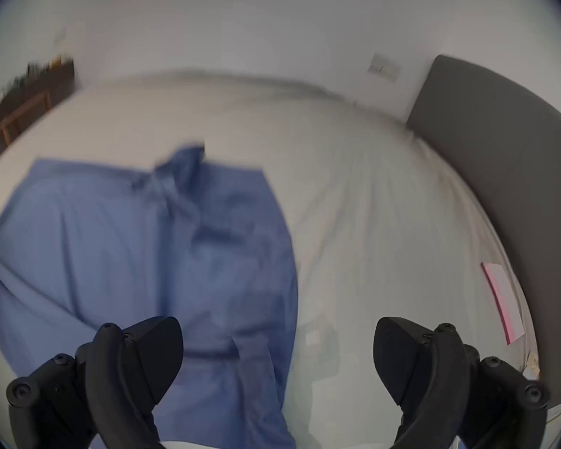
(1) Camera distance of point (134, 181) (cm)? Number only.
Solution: 26.3
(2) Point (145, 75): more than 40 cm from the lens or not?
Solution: yes
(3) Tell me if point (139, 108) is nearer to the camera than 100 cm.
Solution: yes
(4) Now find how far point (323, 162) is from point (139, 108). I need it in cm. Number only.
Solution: 57.1
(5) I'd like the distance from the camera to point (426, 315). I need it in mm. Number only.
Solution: 222
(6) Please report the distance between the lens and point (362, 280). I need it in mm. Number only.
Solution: 244
